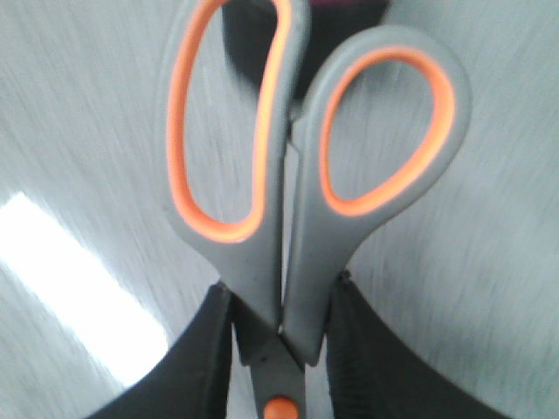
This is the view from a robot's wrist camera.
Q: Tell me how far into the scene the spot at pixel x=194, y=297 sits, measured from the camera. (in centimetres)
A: approx. 22.0 centimetres
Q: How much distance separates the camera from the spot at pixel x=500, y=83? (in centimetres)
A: approx. 25.4 centimetres
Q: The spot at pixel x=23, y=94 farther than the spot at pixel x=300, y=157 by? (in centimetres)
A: approx. 12.3 centimetres
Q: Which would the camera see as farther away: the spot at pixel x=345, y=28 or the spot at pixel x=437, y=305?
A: the spot at pixel x=437, y=305
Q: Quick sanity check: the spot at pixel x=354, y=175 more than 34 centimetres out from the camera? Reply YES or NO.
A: NO
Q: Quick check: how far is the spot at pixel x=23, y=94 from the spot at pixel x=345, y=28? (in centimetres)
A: approx. 17.3 centimetres
